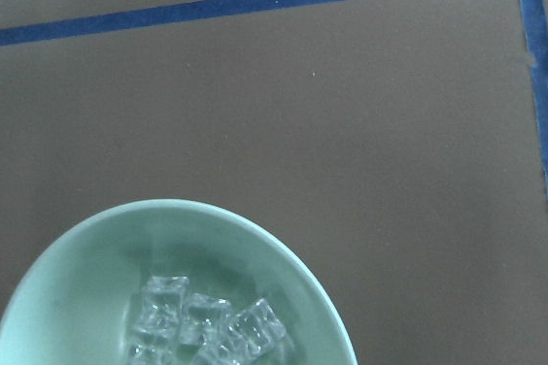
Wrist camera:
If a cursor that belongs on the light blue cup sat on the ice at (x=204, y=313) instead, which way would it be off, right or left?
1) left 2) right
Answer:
2
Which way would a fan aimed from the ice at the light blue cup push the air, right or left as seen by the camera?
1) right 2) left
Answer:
2
